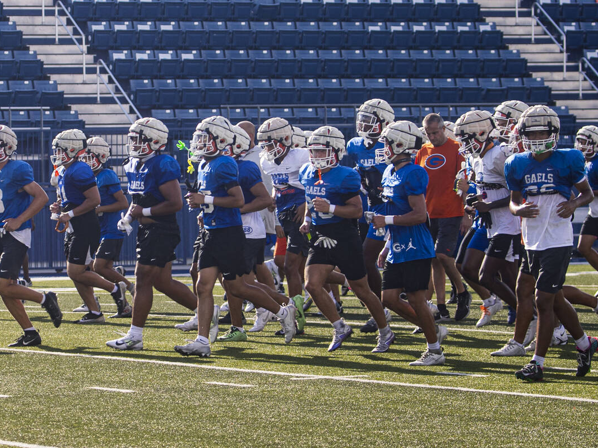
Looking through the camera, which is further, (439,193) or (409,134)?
(439,193)

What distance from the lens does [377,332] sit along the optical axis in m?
18.6

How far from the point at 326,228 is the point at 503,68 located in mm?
36282

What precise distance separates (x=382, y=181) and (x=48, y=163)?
20.3 meters

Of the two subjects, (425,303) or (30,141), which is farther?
(30,141)

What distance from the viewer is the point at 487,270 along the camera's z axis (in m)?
16.8

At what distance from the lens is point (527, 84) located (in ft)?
164

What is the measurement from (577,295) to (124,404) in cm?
580

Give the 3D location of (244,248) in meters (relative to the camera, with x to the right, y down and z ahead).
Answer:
(-0.43, 0.19, 15.45)

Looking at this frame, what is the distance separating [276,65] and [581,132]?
26.2 metres

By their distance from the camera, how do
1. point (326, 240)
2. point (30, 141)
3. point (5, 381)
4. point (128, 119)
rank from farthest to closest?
point (128, 119) → point (30, 141) → point (326, 240) → point (5, 381)

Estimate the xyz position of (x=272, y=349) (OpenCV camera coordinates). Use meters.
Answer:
(-0.22, 1.03, 16.16)

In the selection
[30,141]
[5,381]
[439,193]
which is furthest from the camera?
[30,141]

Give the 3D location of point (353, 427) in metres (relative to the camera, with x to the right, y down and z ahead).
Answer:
(0.28, 1.03, 10.01)

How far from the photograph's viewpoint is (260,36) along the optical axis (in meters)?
50.1

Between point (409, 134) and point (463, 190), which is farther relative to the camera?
point (463, 190)

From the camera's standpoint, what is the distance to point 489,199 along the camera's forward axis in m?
17.3

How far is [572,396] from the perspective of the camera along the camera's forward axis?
11637 millimetres

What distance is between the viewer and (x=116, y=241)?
21536mm

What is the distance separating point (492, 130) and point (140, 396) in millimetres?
6916

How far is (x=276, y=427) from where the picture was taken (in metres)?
9.96

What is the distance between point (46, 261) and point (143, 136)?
65.6ft

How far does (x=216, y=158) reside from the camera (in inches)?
613
